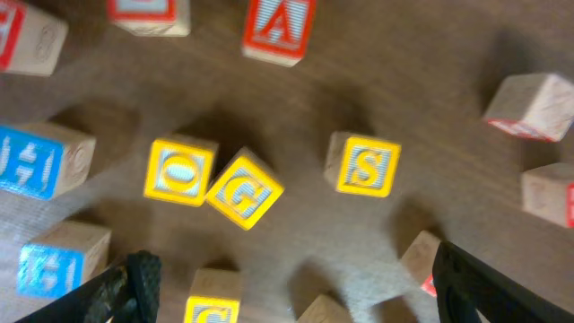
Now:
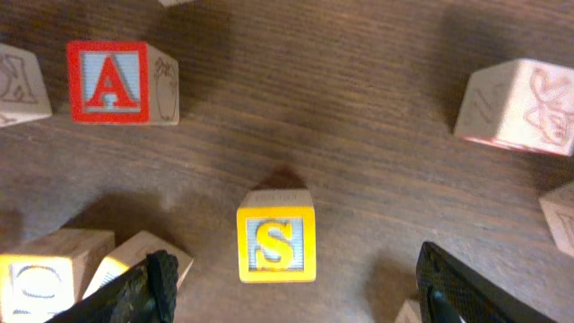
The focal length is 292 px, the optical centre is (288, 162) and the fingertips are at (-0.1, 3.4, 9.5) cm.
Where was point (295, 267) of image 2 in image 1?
[375, 186]
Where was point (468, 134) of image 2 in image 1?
[497, 117]
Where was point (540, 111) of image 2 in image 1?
[552, 109]
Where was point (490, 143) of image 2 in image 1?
[507, 127]
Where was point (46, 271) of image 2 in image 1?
[188, 161]
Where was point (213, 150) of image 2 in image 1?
[315, 94]
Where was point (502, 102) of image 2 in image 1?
[529, 100]
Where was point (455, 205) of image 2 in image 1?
[470, 168]
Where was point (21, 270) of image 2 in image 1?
[168, 157]
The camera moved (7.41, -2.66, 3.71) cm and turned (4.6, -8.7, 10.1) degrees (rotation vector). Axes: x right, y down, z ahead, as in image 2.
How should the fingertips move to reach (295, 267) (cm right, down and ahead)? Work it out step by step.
Same point in image 1: (375, 186)
Lens distortion: small
Without the rotation = (375, 186) rotated by (-4.6, 8.7, -10.1) degrees = (432, 191)
Disparity in x = 432 - 295 = 137 px
Pixels from centre = 432 - 288 = 144 px
Depth = (focal length · move right - pixels from centre · move ahead) / disparity = (292 · 7.41 - 144 · 3.71) / 137 = (2163.72 - 534.24) / 137 = 1629.48 / 137 = 11.9 cm
Right of the camera = (x - centre x) · depth / focal length = (295 - 288) · 11.9 / 292 = 0.3 cm
Down from the camera = (y - centre y) · depth / focal length = (267 - 162) · 11.9 / 292 = 4.3 cm
Offset = (right, down, depth) - fingertips = (0.3, 4.3, 11.9) - (-0.1, 3.4, 9.5) = (0.4, 0.9, 2.4) cm
Would the fingertips close on that exact spot? no
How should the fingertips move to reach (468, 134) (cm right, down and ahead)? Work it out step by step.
Same point in image 1: (497, 117)
Lens distortion: small
Without the rotation = (497, 117) rotated by (-4.6, 8.7, -10.1) degrees = (557, 92)
Disparity in x = 557 - 468 = 89 px
Pixels from centre = 557 - 288 = 269 px
Depth = (focal length · move right - pixels from centre · move ahead) / disparity = (292 · 7.41 - 269 · 3.71) / 89 = (2163.72 - 997.99) / 89 = 1165.73 / 89 = 13.1 cm
Right of the camera = (x - centre x) · depth / focal length = (468 - 288) · 13.1 / 292 = 8.1 cm
Down from the camera = (y - centre y) · depth / focal length = (134 - 162) · 13.1 / 292 = -1.3 cm
Offset = (right, down, depth) - fingertips = (8.1, -1.3, 13.1) - (-0.1, 3.4, 9.5) = (8.2, -4.7, 3.6) cm
Would the fingertips close on that exact spot? no
